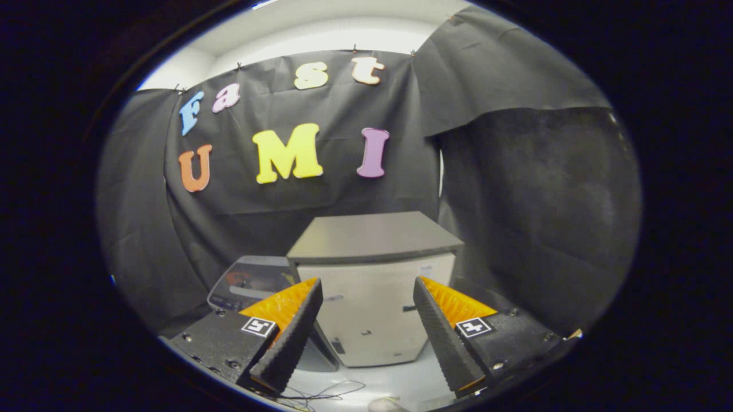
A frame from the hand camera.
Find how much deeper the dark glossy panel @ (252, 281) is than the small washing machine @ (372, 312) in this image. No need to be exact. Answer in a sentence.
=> The front-to-back separation from the small washing machine @ (372, 312) back to the dark glossy panel @ (252, 281) is 179 mm.
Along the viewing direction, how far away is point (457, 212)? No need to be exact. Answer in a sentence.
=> Point (457, 212) is at a depth of 819 mm.
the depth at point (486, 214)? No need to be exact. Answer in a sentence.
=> Seen from the camera, point (486, 214) lies at a depth of 625 mm.
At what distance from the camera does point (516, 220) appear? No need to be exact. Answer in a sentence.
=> Point (516, 220) is at a depth of 472 mm.
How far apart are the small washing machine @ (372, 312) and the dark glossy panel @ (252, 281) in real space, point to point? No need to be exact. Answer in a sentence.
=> The real-world distance between the small washing machine @ (372, 312) and the dark glossy panel @ (252, 281) is approximately 522 mm.
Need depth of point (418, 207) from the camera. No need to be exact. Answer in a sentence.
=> The estimated depth of point (418, 207) from the camera is 942 mm.
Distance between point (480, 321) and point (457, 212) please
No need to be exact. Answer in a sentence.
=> The vector from point (480, 321) to point (457, 212) has a length of 835 mm.
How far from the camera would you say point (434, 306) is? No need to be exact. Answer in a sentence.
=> The distance between the camera and point (434, 306) comes out to 97 mm.
